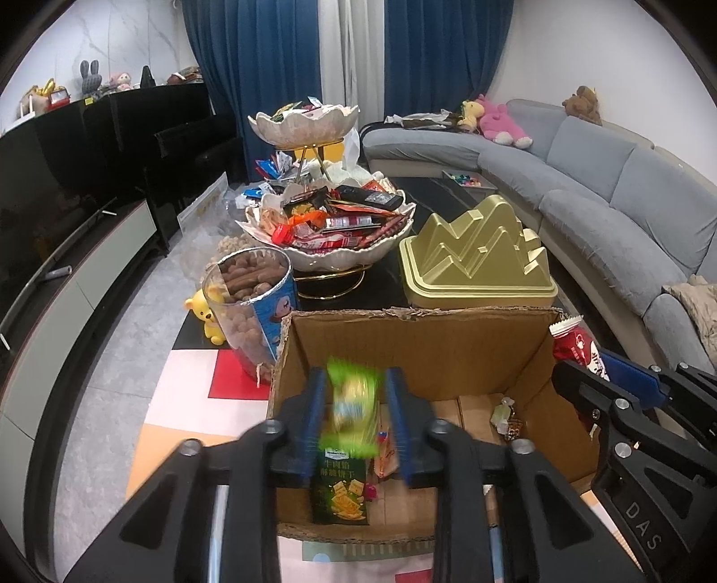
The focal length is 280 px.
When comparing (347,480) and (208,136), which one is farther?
(208,136)

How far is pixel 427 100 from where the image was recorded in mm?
1884

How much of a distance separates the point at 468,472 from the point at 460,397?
0.25 m

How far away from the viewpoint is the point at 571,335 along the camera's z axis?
0.10 meters

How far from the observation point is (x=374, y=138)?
1557 millimetres

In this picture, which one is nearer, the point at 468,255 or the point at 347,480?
the point at 347,480

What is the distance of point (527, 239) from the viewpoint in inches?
11.29

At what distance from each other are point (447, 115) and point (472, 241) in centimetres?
203.2

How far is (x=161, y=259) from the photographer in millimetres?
1350

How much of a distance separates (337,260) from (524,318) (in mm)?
229

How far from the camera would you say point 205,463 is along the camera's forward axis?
0.200ft

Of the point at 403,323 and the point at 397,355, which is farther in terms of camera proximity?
the point at 397,355

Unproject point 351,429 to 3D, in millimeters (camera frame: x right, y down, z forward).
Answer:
(-2, 52, 107)

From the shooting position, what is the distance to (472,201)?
2.414 feet

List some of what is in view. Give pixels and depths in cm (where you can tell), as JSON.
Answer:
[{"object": "grey sofa", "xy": [628, 202]}, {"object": "yellow bear toy", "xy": [209, 314]}, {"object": "dark green cracker pack", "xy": [339, 489], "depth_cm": 19.4}, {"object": "green snack packet", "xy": [352, 404], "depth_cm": 10.8}, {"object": "open cardboard box", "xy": [417, 316], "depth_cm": 19.4}, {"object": "gold mountain-shaped tin", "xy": [477, 251], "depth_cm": 27.7}]

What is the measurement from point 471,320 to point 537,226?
4.015 ft

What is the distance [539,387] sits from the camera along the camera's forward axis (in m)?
0.22

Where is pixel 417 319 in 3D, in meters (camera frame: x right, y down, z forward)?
(0.045, 0.011, 0.195)
